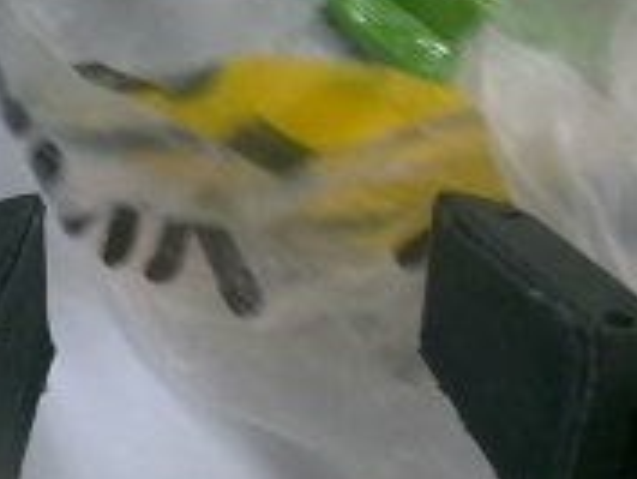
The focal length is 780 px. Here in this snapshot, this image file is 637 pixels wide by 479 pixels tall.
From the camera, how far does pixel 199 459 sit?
0.139 meters

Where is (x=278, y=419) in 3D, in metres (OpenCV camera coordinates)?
(-0.008, 0.032, 0.141)

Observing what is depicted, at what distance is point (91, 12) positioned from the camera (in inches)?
6.67

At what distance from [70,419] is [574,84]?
0.108m

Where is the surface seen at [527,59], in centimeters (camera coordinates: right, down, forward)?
(3.9, -3.5, 15.9)

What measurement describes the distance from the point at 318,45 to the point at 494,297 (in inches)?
3.86

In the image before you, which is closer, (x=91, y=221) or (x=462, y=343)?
(x=462, y=343)

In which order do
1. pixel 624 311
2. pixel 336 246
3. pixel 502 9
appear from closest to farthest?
pixel 624 311 → pixel 336 246 → pixel 502 9

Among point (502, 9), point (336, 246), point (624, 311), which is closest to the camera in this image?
point (624, 311)

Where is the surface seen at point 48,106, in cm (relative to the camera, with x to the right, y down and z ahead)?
(-5.7, -2.8, 15.8)

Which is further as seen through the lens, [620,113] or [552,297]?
[620,113]

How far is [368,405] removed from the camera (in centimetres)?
13.4

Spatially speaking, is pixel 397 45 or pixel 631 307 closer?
pixel 631 307

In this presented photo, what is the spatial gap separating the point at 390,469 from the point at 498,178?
52 millimetres

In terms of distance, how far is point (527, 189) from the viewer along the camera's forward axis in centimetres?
13.5

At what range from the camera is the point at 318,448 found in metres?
0.140

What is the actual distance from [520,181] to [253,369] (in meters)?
0.055

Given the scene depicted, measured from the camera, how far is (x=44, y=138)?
158mm

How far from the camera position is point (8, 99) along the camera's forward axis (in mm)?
163

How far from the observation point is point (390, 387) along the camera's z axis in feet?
0.427

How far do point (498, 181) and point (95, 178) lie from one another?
2.96 inches

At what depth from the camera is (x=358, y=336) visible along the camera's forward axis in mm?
126

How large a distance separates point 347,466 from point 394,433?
1.0 centimetres
